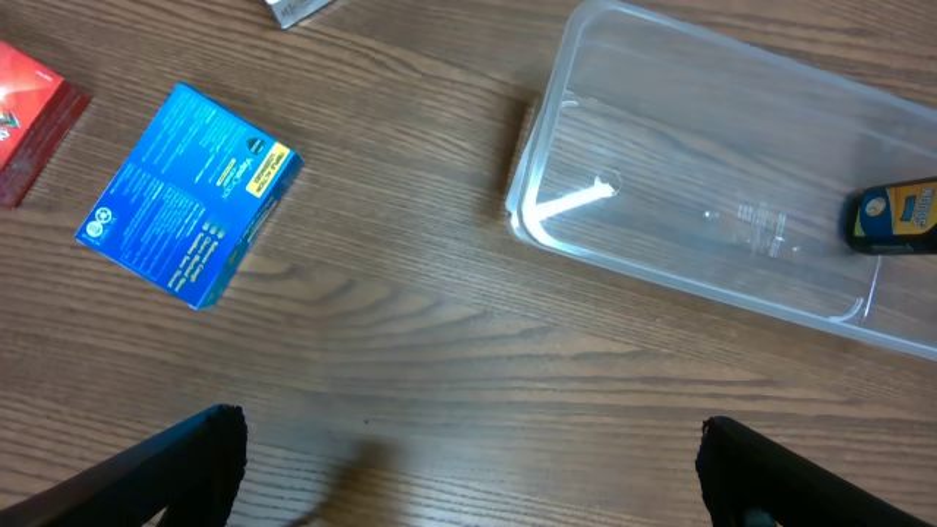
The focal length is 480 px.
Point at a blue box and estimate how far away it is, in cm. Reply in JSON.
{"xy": [189, 192], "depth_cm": 28.0}
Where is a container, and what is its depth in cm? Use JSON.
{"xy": [543, 177], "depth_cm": 33.6}
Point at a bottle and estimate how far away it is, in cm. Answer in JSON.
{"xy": [895, 217], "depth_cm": 32.5}
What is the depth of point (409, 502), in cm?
32.3
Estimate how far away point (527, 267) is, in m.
0.334
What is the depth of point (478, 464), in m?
0.329
